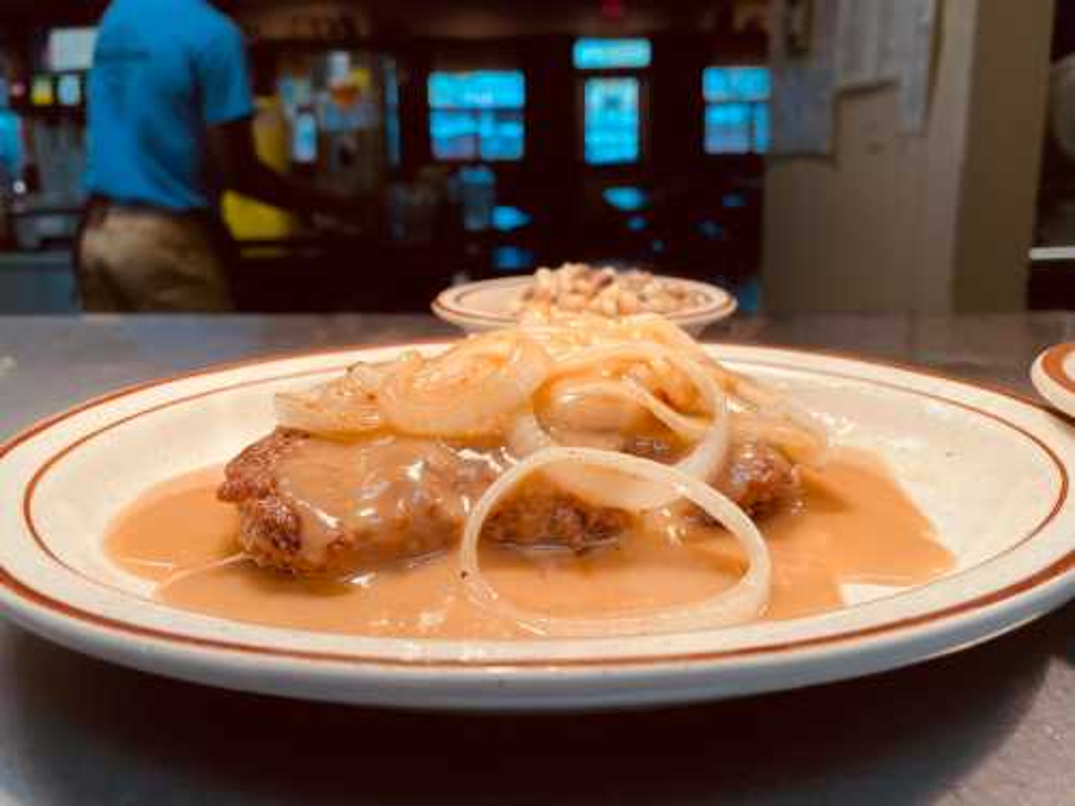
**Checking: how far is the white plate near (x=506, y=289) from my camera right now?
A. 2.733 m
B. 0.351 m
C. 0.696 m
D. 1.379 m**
C

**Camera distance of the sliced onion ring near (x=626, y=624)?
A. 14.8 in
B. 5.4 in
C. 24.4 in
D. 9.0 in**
A

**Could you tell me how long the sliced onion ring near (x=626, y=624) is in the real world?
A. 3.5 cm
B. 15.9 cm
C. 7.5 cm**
C

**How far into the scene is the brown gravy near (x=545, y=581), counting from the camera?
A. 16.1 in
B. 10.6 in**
A

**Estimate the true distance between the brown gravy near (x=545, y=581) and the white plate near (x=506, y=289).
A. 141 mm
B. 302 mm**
B

